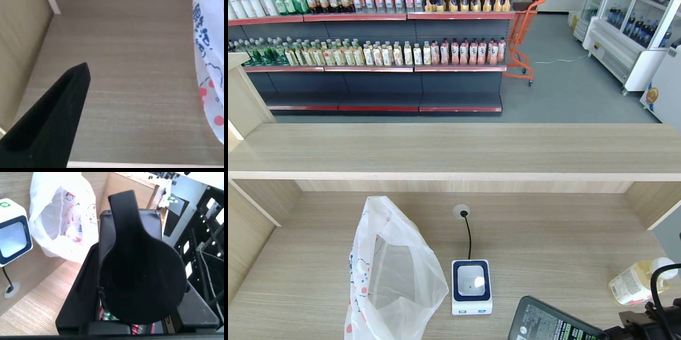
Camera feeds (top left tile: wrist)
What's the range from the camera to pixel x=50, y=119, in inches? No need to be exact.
about 4in

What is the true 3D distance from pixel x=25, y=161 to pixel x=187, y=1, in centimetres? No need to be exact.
about 61cm

